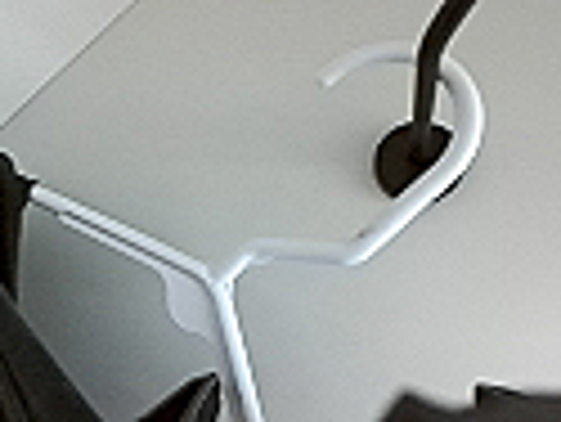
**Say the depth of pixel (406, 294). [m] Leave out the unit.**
0.181

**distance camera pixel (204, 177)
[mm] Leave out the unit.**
222

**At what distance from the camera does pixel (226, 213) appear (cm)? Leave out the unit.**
21.2

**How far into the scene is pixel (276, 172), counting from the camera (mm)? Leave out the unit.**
213

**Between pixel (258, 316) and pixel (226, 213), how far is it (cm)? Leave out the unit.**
5.6

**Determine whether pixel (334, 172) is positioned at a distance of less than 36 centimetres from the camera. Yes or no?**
Yes

